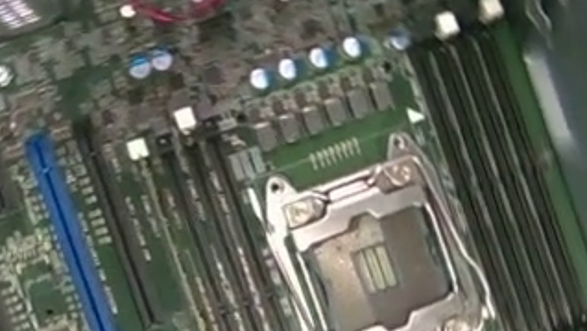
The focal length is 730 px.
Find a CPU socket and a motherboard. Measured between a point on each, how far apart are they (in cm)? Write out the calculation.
CPU socket: at (379, 265), depth ~ 30.8 cm
Motherboard: at (168, 206), depth ~ 30.5 cm
Difference across the image ~ 9.2 cm
Depth difference = 30.8 - 30.5 = 0.3 cm
Straight-line distance = sqrt(difference across the image**2 + depth difference**2) = sqrt(9.2**2 + 0.3**2) = 9.2 cm
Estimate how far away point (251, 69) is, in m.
0.31
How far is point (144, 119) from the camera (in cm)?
30.5
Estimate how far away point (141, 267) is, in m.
0.30
